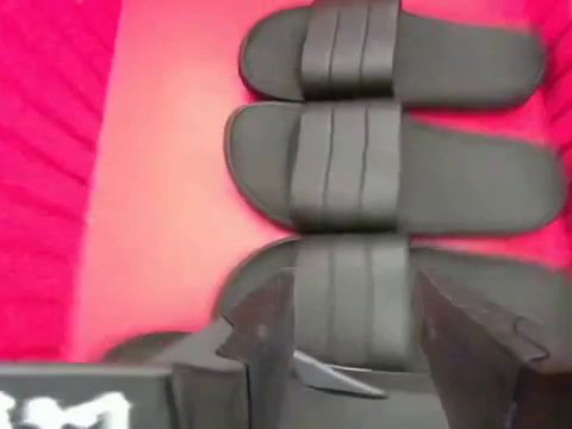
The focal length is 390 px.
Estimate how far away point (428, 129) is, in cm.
30.9
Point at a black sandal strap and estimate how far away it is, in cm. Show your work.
Location: (350, 42)
Endpoints: (303, 49), (395, 49)
Apparent size = 395 - 303 = 92 px
True size ~ 6.9 cm
Distance = focal length * true size / apparent size = 390 * 6.9 / 92 = 29.2 cm
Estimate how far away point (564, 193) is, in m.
0.292
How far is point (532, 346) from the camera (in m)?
0.062
